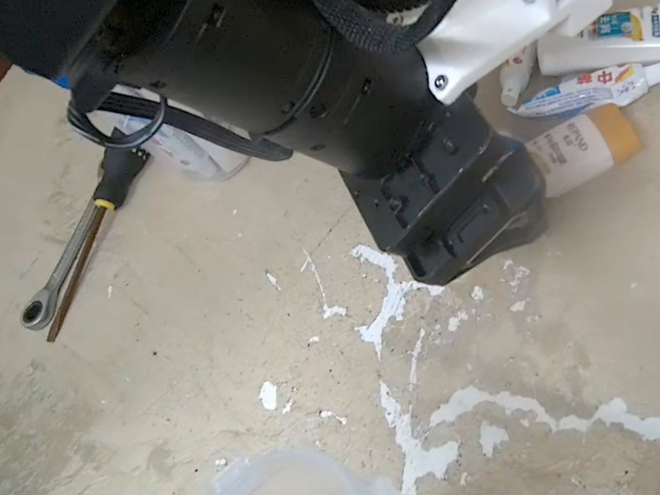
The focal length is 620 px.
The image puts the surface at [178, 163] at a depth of 48.5 cm.
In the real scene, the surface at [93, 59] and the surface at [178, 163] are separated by 30.4 cm, point to point.
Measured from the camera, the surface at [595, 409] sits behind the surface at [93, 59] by 11.3 cm.
